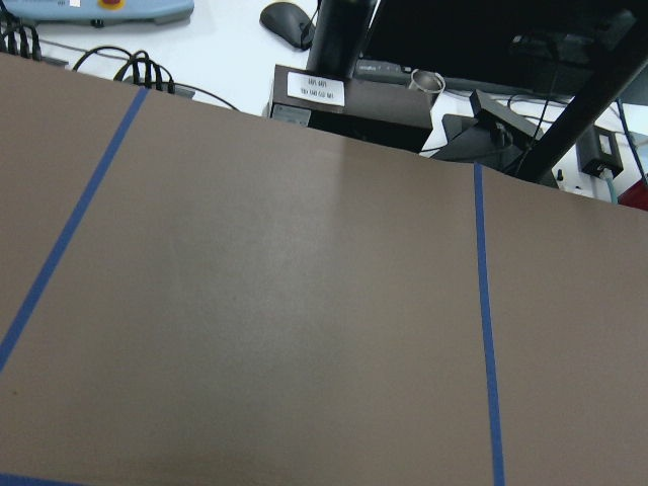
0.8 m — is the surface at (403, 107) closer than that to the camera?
Yes
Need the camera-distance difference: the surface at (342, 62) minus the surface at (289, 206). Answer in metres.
~0.087 m
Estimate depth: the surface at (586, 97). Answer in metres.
~0.559 m
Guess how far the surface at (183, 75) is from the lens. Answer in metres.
~0.642 m
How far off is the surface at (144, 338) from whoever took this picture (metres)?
~0.359 m
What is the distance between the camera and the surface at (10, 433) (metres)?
~0.316 m
